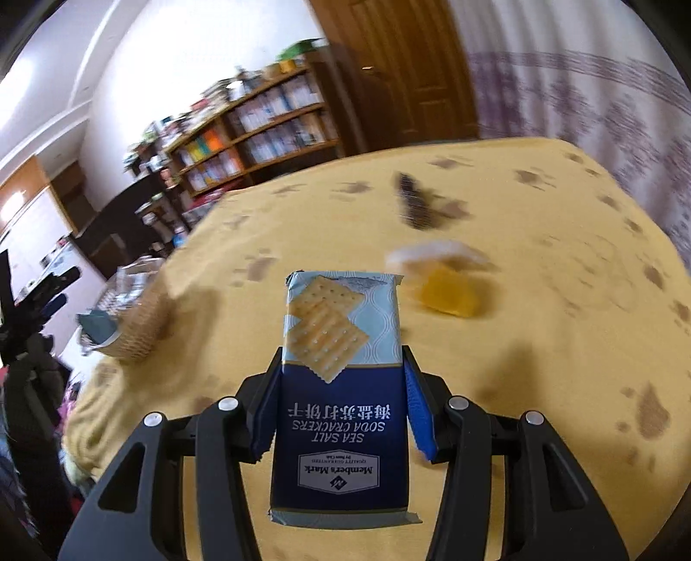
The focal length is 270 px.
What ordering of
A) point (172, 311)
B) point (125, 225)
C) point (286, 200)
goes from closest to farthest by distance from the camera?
1. point (172, 311)
2. point (286, 200)
3. point (125, 225)

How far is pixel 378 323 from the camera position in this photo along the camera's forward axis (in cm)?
10.9

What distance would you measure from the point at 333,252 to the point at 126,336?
0.270 m

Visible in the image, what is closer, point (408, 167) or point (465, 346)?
point (465, 346)

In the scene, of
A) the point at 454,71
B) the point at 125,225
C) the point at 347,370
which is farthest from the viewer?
the point at 454,71

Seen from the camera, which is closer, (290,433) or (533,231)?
(290,433)

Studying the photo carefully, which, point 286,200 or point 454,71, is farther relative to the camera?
point 454,71

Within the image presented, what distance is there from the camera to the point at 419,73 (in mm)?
1134

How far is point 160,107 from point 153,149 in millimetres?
572

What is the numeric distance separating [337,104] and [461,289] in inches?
64.08

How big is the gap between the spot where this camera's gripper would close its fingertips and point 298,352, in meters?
0.034

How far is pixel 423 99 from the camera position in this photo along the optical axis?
1255 mm

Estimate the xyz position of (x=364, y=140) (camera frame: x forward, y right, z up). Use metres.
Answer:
(1.586, 0.140, 0.956)

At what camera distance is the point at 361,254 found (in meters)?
0.278

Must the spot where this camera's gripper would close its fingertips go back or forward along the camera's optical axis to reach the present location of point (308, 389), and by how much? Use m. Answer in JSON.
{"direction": "back", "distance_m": 0.034}

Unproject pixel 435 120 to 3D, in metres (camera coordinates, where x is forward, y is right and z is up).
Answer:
(1.328, 0.562, 0.999)

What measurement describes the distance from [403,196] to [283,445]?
298 mm

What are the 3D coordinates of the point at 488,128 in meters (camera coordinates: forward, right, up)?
(1.027, 0.734, 0.787)

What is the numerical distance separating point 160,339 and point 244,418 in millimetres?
307

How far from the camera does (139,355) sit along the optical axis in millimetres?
261

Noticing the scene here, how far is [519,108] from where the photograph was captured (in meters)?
0.763

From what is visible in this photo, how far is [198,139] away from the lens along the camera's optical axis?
1757 millimetres

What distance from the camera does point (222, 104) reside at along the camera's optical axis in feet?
4.551

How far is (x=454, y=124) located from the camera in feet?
4.245

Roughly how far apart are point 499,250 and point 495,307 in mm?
67

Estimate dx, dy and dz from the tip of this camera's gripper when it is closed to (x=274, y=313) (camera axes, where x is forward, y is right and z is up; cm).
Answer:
(13.1, -7.0, 0.7)

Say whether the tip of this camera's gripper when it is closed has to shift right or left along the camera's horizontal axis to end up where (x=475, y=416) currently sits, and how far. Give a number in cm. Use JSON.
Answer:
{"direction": "right", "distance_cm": 3.9}
